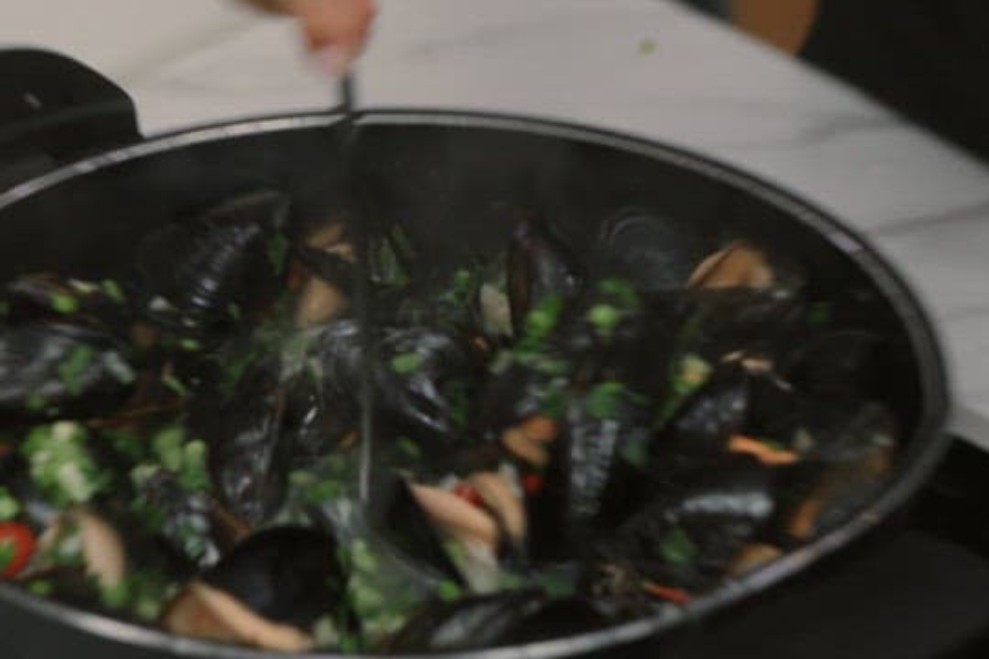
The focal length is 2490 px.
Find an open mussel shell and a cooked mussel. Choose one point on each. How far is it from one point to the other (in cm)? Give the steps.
Open mussel shell: at (264, 592), depth ≈ 74.2 cm
Cooked mussel: at (495, 621), depth ≈ 73.1 cm
Gap across the image ≈ 7.0 cm
Depth gap = 74.2 − 73.1 = 1.1 cm
Straight-line distance = √(gap across the image² + depth gap²) = √(7.0² + 1.1²) = 7.1 cm
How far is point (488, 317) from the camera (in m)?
0.891
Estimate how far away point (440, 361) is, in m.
0.842
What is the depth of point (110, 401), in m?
0.843
